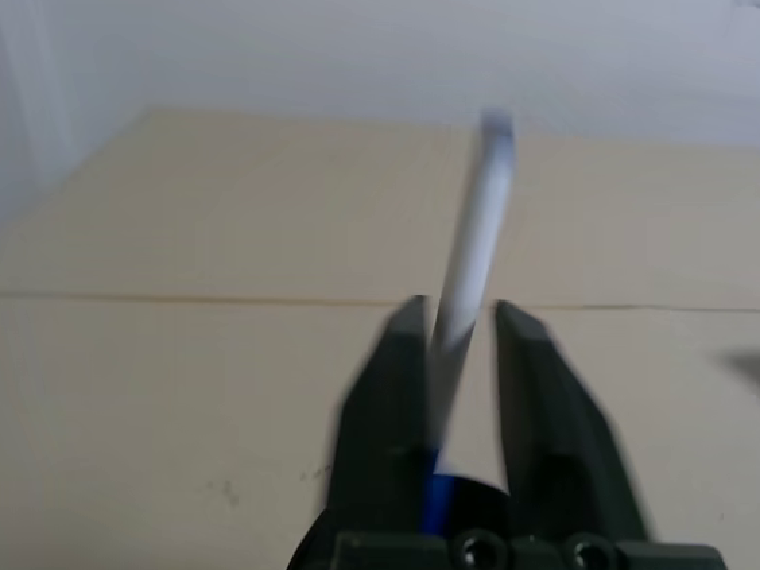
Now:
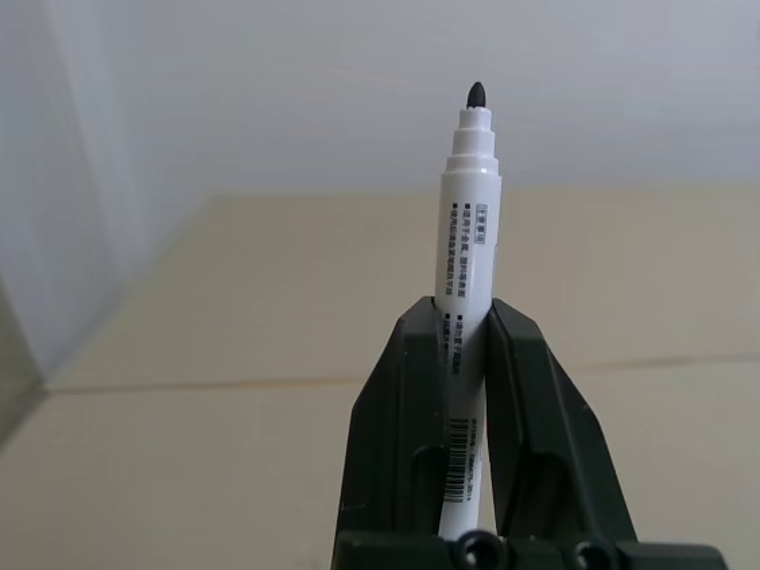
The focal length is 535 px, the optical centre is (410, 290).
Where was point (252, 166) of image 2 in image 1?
[197, 81]
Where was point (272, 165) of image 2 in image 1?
[220, 82]
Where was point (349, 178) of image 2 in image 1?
[303, 106]
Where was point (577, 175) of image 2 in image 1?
[540, 128]
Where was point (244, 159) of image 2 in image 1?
[188, 73]
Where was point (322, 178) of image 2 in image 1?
[274, 103]
